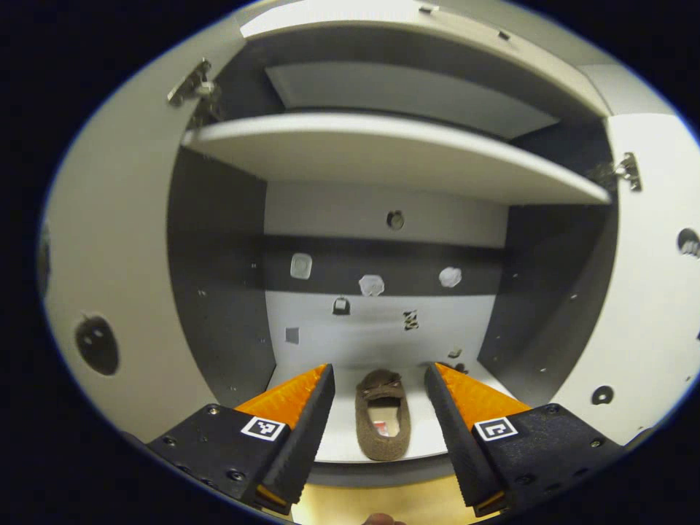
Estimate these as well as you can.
> Guess how far the white-and-dark-grey shoe cabinet at column 390, row 149 is from the lens. A rough figure will do.
~7 in.
> Which sits in front relative to the camera, the fuzzy brown shoe at column 383, row 425 or the surface at column 495, row 130?
The fuzzy brown shoe at column 383, row 425.
> The surface at column 335, row 402 is it farther from camera than the surface at column 212, row 314?
Yes.
